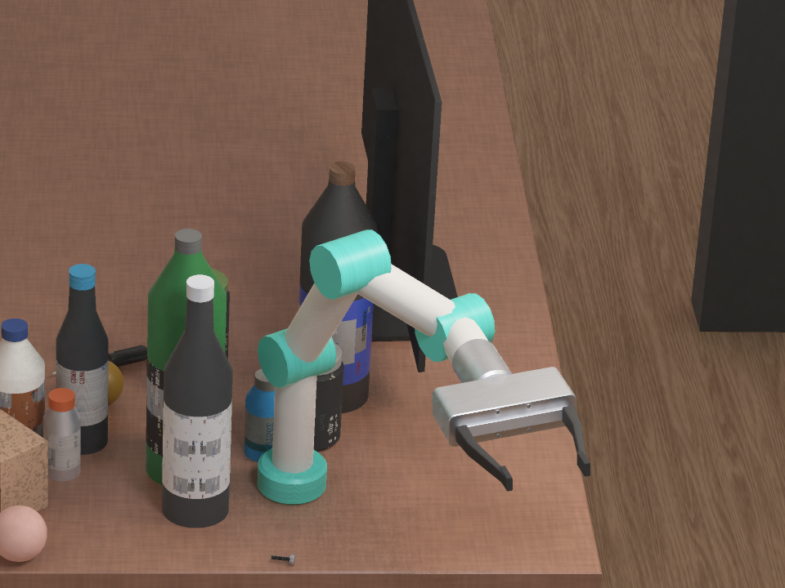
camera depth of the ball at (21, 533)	12.0 feet.
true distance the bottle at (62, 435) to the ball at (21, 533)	0.6 feet.
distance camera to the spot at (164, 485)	12.4 feet.
